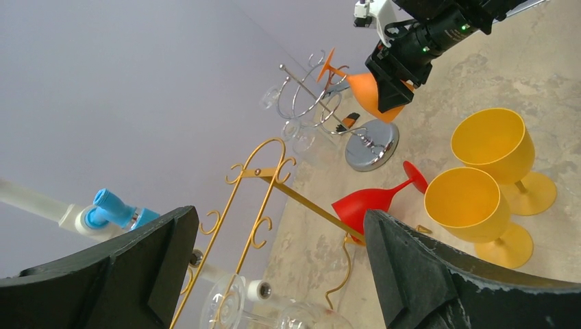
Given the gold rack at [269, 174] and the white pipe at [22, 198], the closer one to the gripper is the gold rack.
